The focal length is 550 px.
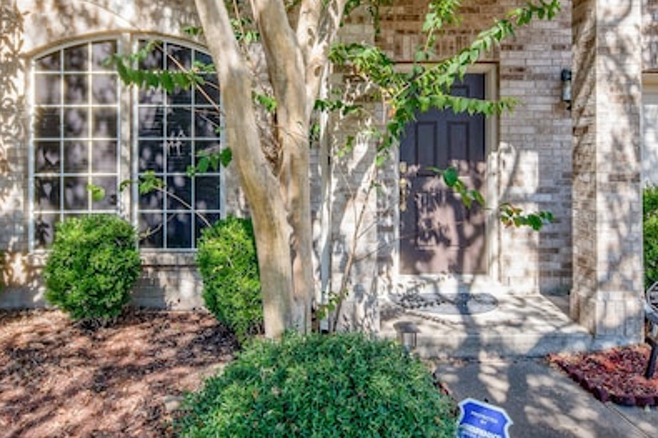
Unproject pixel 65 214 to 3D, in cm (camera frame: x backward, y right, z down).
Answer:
(-597, -275, -6)

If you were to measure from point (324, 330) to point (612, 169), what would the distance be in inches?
114

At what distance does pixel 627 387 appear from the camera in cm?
396

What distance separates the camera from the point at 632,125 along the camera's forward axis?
4543 mm

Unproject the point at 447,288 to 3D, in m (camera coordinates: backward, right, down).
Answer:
(-6.26, 1.37, 0.80)

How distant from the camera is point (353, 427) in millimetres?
2183

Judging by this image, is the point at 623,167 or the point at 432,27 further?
the point at 623,167

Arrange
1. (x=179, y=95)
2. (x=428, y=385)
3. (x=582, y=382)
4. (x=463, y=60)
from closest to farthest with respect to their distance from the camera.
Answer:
1. (x=428, y=385)
2. (x=463, y=60)
3. (x=582, y=382)
4. (x=179, y=95)

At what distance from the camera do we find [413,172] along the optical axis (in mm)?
6373

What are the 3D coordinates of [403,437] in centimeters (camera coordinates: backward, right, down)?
(-220, 30, 86)

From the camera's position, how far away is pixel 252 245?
4.73 metres

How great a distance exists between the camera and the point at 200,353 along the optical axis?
4601mm

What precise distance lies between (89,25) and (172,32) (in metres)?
0.86

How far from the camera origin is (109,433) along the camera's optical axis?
3371 mm

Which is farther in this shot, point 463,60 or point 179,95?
point 179,95

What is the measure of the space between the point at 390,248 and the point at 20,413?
3.75m

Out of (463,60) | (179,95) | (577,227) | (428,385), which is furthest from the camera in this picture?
(179,95)

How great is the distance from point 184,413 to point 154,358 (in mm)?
1526

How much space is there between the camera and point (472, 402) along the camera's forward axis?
256 centimetres

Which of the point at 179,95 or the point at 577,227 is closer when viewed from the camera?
the point at 577,227

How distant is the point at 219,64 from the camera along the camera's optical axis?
2882 millimetres

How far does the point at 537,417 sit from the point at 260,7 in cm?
313

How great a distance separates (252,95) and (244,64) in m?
0.17
